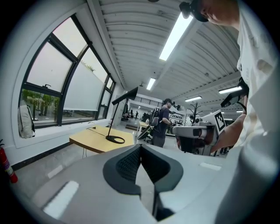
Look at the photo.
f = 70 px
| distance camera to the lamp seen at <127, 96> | 0.66 m |
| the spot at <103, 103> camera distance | 3.02 m |
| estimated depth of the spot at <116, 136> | 0.75 m |
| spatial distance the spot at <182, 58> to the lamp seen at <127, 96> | 2.03 m |
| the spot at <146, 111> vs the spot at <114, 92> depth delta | 1.73 m |
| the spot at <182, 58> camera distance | 1.35 m |
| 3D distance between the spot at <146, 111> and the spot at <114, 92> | 2.83 m |
